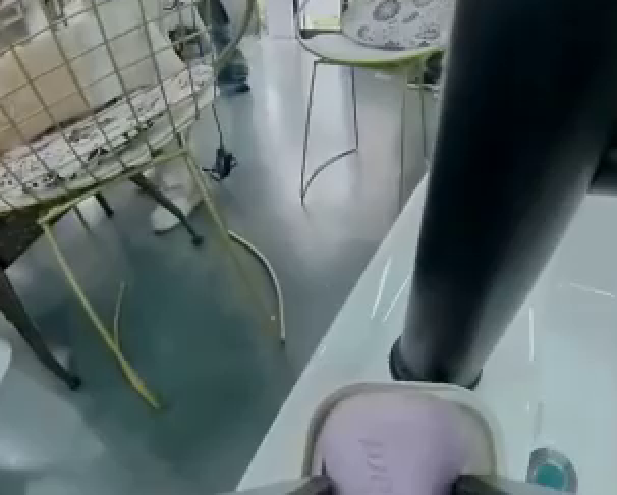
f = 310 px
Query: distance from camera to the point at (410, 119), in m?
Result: Measured from the camera, the point at (410, 119) is 1.637 meters away.
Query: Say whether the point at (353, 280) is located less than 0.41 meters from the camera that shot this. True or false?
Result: False
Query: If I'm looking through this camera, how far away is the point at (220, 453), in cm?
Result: The point at (220, 453) lies at roughly 53.4 centimeters from the camera.
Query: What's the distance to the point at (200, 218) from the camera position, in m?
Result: Measured from the camera, the point at (200, 218) is 1.098 meters away.
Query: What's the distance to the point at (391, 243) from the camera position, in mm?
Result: The point at (391, 243) has a depth from the camera of 201 millimeters.
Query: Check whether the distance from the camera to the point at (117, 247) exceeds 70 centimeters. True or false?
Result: True
